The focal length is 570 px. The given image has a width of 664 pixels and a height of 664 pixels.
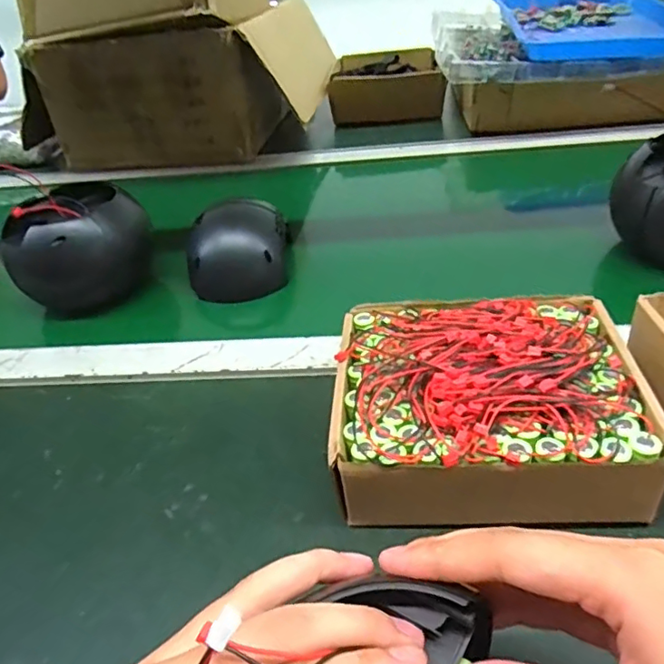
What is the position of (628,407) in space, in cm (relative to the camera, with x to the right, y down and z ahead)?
(15.1, 3.9, 29.1)

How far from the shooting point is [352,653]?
0.553 feet

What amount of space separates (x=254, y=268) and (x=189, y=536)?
0.869ft

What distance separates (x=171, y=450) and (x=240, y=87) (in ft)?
1.851

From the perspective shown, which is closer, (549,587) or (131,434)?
(549,587)

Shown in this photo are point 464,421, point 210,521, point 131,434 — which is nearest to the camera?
point 464,421

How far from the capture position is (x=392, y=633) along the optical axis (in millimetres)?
178

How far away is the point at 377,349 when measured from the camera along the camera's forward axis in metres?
0.350

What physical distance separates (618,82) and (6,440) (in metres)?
0.788

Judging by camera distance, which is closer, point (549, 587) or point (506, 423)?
point (549, 587)

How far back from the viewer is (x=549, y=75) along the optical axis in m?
0.744

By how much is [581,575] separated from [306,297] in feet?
1.482

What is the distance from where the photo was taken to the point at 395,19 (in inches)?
88.47

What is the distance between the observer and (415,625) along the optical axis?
186 millimetres

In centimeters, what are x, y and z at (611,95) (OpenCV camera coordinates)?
(36.4, -30.7, 74.1)

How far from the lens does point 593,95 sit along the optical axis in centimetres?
74.2

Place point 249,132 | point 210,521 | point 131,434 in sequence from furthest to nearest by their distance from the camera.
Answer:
point 249,132
point 131,434
point 210,521

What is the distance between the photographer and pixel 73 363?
463 mm

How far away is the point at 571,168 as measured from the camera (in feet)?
2.837

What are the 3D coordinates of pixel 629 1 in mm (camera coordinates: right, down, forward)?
(486, -539, 930)

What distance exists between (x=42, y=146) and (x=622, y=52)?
2.782 feet

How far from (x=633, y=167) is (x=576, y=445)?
323 mm

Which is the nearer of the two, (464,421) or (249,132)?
(464,421)
